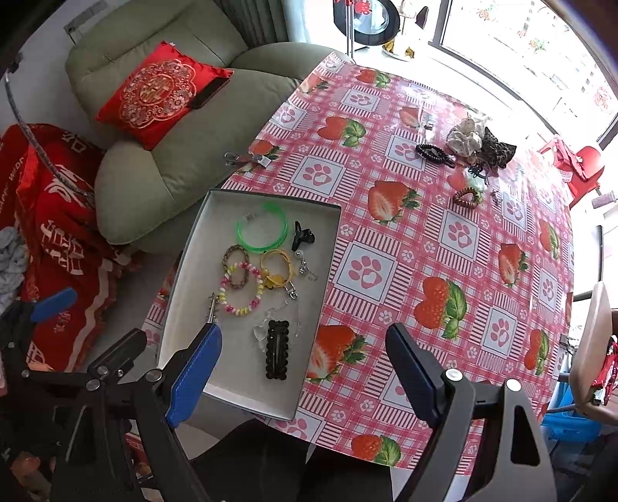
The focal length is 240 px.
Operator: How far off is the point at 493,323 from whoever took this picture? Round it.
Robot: 0.28 m.
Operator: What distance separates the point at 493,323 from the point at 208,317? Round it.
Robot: 0.44 m.
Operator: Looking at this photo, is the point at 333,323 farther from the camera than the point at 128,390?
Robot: Yep.
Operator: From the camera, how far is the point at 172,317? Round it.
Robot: 0.31 m.
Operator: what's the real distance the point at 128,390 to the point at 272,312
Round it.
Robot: 0.25 m.
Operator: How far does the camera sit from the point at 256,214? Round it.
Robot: 0.36 m.
